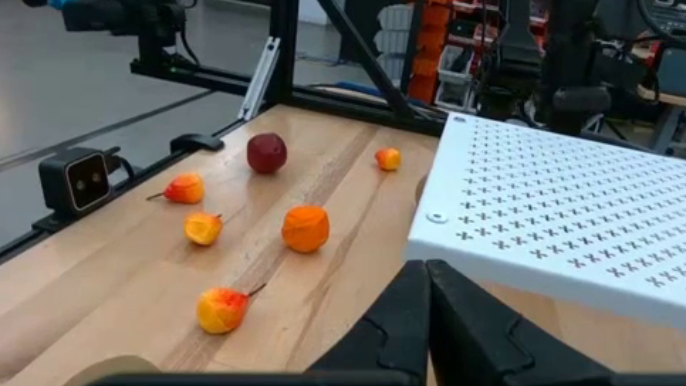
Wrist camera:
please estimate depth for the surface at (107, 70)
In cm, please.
roughly 381.0 cm
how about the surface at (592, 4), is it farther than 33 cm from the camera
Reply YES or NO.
YES
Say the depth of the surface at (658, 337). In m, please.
roughly 0.353 m
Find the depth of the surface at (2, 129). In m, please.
roughly 2.547 m
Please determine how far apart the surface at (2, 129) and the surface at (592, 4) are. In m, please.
roughly 2.934 m
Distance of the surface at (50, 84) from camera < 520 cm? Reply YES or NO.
YES
